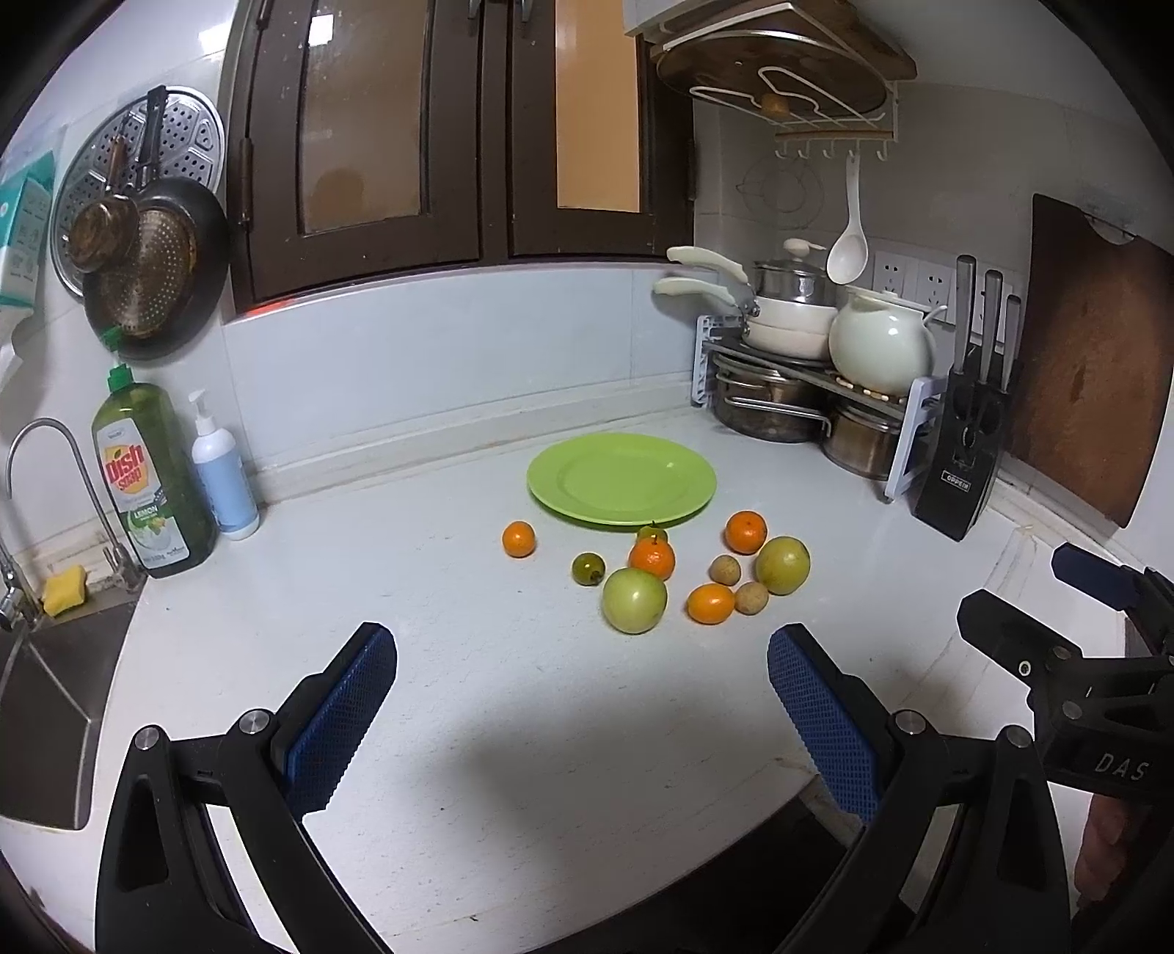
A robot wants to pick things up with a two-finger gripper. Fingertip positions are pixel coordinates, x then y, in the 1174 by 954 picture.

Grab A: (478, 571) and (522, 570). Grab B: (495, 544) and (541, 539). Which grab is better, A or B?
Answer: B

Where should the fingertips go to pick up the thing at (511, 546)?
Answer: [[493, 550], [544, 545]]

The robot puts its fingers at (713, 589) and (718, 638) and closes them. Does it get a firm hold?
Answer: Yes

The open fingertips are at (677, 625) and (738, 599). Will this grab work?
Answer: No

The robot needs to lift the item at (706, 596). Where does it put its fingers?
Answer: [[681, 594], [738, 629]]

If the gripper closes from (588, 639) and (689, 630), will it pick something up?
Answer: No

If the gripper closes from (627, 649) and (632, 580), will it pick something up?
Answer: Yes

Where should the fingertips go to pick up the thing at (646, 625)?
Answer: [[589, 596], [679, 625]]

